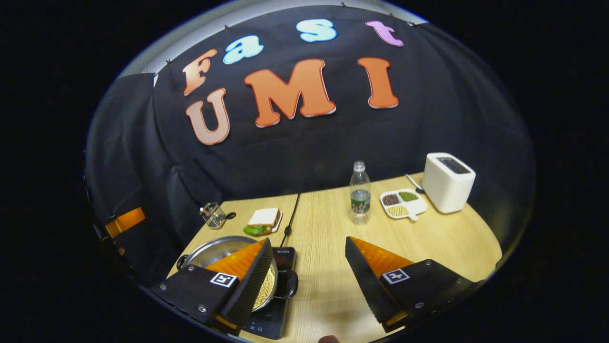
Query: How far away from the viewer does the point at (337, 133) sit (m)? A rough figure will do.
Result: The depth is 0.62 m.
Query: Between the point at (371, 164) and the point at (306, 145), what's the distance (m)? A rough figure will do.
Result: Around 0.32 m, point to point.
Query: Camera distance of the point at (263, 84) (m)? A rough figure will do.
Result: 0.51 m.
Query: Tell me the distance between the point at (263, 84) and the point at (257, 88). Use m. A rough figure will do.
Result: Around 0.03 m, point to point.
